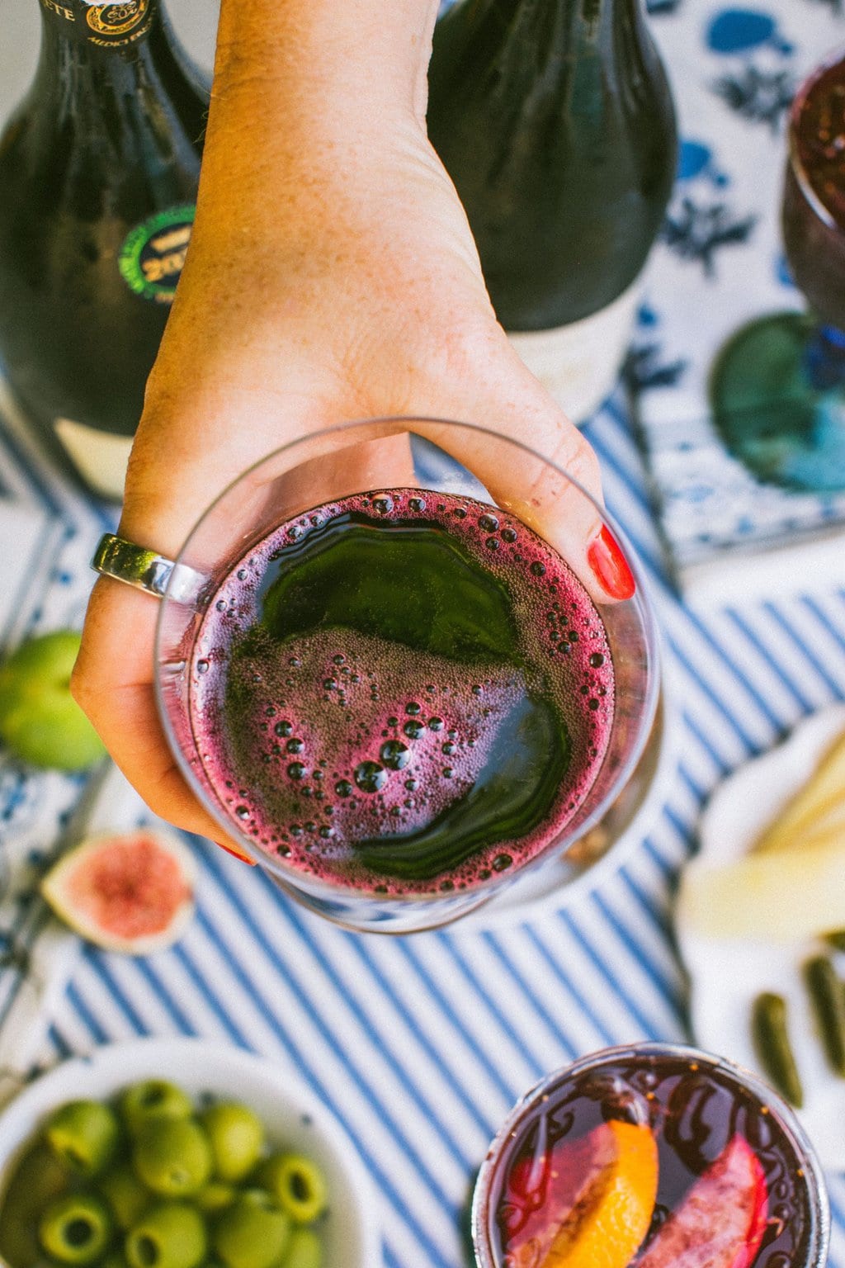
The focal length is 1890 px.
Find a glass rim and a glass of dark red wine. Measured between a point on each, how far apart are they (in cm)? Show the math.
Glass rim: at (397, 430), depth ≈ 31.5 cm
Glass of dark red wine: at (408, 671), depth ≈ 33.5 cm
Gap across the image ≈ 4.1 cm
Depth gap = 33.5 − 31.5 = 2.0 cm
Straight-line distance = √(gap across the image² + depth gap²) = √(4.1² + 2.0²) = 4.6 cm
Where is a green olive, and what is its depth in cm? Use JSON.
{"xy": [172, 1156], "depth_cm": 40.9}
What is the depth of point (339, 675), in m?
0.334
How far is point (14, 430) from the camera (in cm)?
47.4
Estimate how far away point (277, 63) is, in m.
0.355
